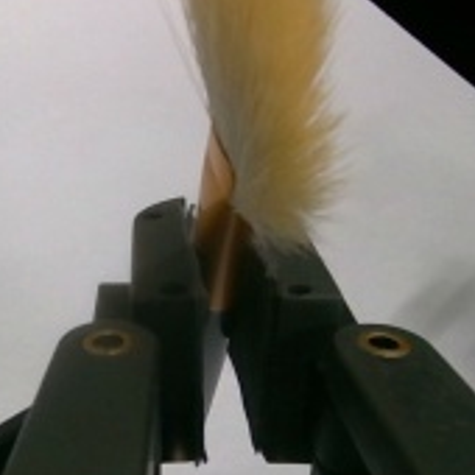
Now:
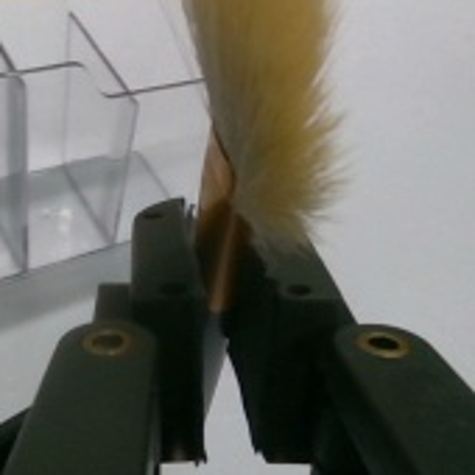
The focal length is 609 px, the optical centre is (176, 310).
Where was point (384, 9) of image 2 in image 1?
[117, 6]
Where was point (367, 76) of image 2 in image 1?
[92, 79]
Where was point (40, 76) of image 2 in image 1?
out of view
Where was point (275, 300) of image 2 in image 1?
on the gripper
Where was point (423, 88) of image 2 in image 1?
[154, 91]
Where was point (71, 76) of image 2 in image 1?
out of view
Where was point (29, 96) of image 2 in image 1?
out of view
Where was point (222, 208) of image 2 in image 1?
on the gripper
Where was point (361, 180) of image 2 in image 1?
[76, 197]
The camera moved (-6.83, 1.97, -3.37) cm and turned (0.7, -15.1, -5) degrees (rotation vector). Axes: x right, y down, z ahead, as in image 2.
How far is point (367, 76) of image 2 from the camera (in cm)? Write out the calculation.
In image 1: (92, 79)
Lens distortion: small
Corrected for the turn = (92, 79) rotated by (-0.7, 15.1, 5) degrees = (273, 87)
Parallax in x = 273 - 367 = -94 px
Pixels from centre = 273 - 176 = 97 px
Depth = (focal length * move right - pixels from centre * move ahead) / parallax = (609 * (-6.83) - 97 * (-3.37)) / (-94) = (-4159.47 - (-326.89)) / (-94) = -3832.58 / (-94) = 40.8 cm
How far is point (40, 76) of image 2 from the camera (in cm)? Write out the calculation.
In image 1: out of view, so can't triangulate
Depth ~ 18.1 cm
